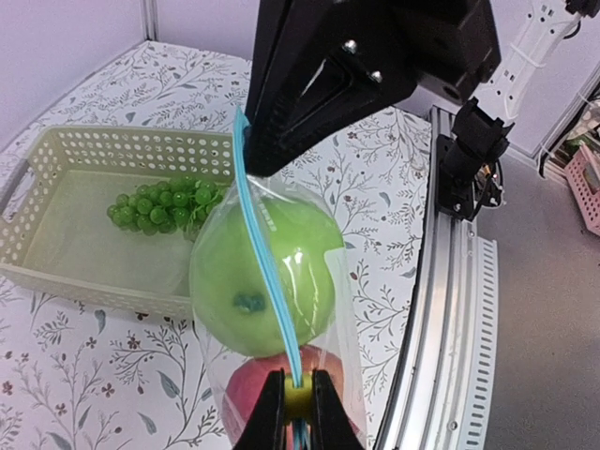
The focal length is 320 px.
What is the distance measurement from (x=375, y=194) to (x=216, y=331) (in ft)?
1.200

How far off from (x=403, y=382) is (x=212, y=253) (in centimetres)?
27.9

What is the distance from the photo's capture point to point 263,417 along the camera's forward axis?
2.61 inches

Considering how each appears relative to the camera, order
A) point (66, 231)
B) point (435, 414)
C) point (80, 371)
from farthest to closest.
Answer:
1. point (66, 231)
2. point (435, 414)
3. point (80, 371)

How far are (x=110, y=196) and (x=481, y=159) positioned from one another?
0.540 m

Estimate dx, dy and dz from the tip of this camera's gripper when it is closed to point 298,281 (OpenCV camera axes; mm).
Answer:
(0, -29, 26)

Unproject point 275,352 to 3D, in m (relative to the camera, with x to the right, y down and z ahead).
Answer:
(-0.009, 0.052, 0.119)

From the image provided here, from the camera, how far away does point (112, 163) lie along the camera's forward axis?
387 millimetres

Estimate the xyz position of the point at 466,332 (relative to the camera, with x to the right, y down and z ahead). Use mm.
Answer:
(210, 139, 343)

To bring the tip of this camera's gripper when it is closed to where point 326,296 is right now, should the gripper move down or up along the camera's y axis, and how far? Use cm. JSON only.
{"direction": "up", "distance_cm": 2.1}

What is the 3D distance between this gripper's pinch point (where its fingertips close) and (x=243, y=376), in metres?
0.035

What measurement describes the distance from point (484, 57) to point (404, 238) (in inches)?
13.47

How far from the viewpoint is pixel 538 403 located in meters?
0.290

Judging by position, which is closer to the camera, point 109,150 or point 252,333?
point 252,333

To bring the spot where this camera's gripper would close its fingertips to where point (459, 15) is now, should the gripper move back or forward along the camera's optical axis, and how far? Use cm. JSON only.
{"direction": "back", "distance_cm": 2.0}

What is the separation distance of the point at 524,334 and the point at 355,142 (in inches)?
15.61

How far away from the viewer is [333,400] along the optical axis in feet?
0.240

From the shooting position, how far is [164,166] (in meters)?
0.396

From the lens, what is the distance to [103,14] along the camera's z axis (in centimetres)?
52.2

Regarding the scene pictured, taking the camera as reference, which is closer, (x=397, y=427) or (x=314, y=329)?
(x=314, y=329)

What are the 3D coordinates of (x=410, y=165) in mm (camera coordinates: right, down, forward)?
(188, -92, 503)

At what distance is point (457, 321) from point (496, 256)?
14.2 centimetres

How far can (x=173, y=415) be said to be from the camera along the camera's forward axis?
0.252 meters

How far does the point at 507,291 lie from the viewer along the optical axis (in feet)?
1.268

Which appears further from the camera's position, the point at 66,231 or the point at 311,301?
the point at 66,231

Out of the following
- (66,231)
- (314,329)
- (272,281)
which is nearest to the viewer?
(272,281)

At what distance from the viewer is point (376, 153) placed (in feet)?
1.665
